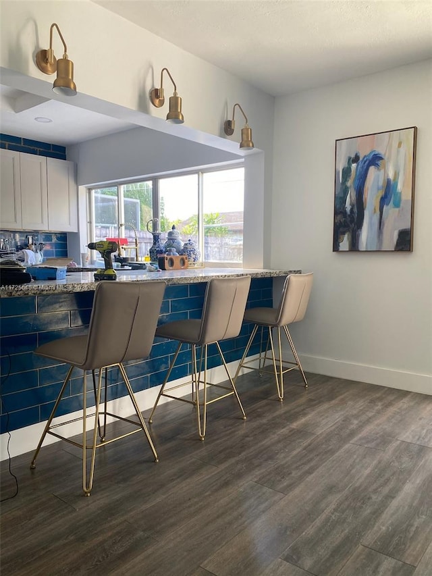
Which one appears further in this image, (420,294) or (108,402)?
(420,294)

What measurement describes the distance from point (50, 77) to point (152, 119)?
0.80 meters

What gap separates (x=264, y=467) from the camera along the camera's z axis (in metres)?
2.24

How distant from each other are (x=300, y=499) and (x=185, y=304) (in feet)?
5.66

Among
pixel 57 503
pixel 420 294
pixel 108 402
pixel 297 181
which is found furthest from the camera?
pixel 297 181

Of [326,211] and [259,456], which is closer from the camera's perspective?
[259,456]

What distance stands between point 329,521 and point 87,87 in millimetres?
2563

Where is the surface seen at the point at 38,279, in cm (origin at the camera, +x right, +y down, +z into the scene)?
(-94, -5, 228)

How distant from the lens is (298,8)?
2.58 m

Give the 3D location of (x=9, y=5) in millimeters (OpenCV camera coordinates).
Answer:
(-1030, -1409, 2148)

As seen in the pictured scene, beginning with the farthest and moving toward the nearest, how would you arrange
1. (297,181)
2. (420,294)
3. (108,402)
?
(297,181) → (420,294) → (108,402)

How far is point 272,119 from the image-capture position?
13.5 feet

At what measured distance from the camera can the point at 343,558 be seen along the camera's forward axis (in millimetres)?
1569

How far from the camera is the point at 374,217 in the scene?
353 centimetres

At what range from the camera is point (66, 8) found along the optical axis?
238 cm

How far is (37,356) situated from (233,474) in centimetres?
122

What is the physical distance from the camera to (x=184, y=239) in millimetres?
4863

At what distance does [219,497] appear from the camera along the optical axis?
196 centimetres

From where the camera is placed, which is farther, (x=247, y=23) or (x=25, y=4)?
(x=247, y=23)

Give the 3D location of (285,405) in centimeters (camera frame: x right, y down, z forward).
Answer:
(51, 86, 314)

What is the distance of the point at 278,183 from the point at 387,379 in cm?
202

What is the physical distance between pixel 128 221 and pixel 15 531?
424 cm

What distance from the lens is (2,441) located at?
2.26 meters
